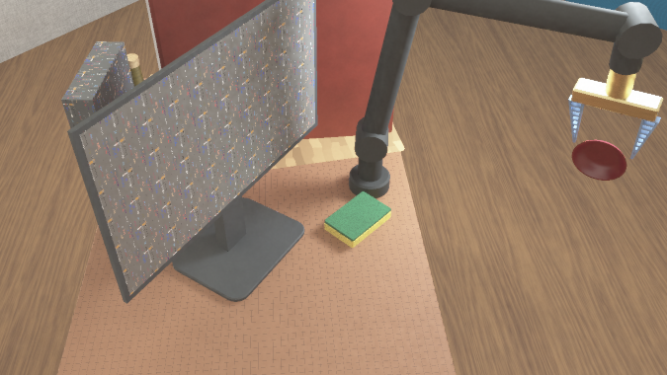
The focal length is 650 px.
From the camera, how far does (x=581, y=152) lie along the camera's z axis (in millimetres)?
1271

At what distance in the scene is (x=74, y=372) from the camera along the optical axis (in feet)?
3.353

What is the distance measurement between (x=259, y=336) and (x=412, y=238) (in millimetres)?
353

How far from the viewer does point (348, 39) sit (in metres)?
1.307

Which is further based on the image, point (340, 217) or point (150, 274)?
point (340, 217)

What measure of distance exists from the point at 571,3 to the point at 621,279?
1.589 meters

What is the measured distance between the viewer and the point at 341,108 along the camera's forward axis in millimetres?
1419

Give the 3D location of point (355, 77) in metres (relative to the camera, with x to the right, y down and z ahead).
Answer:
(0.045, -0.233, 1.369)

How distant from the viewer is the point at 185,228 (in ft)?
3.383

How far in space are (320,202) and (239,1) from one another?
1.396 ft

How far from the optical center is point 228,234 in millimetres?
1178

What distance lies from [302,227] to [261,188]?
150mm

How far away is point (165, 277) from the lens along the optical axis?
3.825 ft

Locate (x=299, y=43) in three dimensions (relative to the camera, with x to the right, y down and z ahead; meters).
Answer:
(-0.059, -0.251, 1.126)

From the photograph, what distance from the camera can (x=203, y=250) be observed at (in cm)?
120.3

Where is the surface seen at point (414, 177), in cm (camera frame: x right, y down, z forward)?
(33.9, -4.4, 274.3)

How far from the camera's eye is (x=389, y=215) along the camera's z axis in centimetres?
127.5

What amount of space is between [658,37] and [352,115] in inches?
24.70

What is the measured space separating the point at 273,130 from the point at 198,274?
0.958 ft
